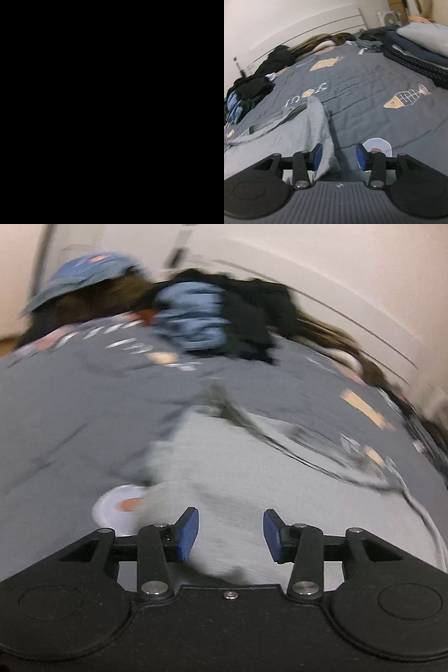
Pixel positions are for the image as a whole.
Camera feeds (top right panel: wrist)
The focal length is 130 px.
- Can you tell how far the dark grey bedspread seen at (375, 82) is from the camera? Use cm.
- 38.1cm
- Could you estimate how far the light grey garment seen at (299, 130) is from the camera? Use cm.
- 29.2cm
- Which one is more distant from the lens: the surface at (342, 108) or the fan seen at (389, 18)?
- The fan seen at (389, 18)
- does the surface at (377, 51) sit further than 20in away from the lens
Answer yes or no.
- Yes
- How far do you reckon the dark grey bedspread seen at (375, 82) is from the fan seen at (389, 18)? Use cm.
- 149.9cm
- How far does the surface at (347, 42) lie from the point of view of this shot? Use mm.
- 1077mm
